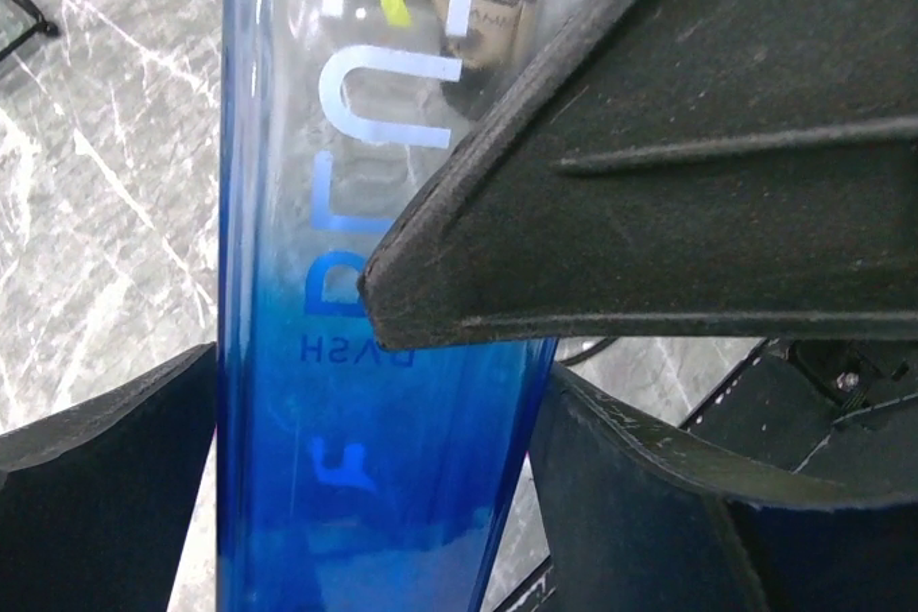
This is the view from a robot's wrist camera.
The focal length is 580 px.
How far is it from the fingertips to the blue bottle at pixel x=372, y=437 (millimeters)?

39 millimeters.

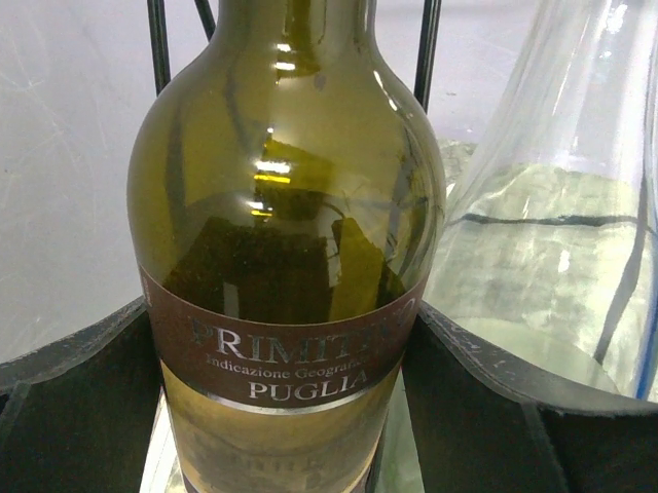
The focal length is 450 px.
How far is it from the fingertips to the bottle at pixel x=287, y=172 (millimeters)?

80 millimeters.

